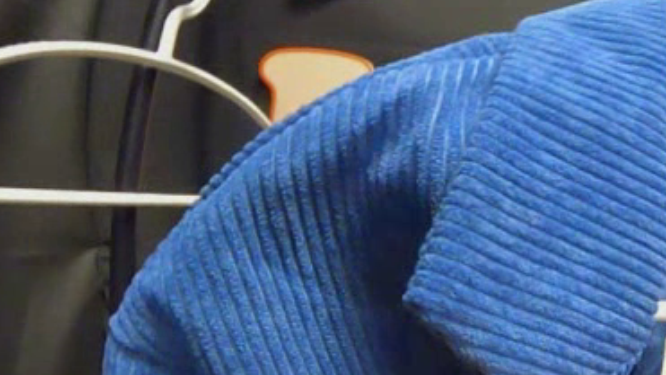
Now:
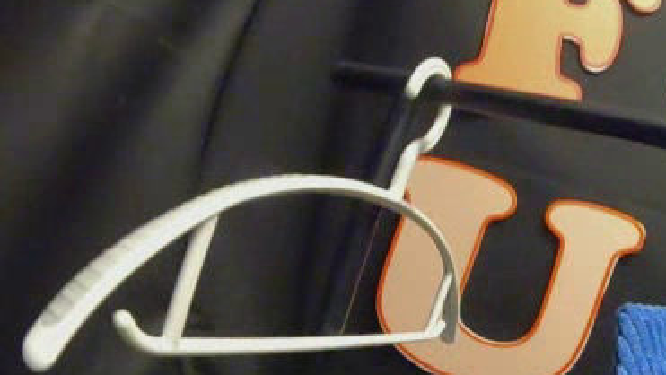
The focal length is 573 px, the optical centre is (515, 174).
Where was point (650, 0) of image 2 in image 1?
out of view
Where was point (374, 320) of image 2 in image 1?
hidden
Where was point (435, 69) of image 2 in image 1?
out of view
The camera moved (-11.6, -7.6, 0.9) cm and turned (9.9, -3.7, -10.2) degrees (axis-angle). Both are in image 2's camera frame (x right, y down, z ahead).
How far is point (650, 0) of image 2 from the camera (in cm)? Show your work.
In image 1: out of view, so can't triangulate
Estimated depth: about 80.2 cm
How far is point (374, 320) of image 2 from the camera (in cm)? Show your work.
In image 1: hidden, so can't triangulate
Estimated depth: about 71.4 cm
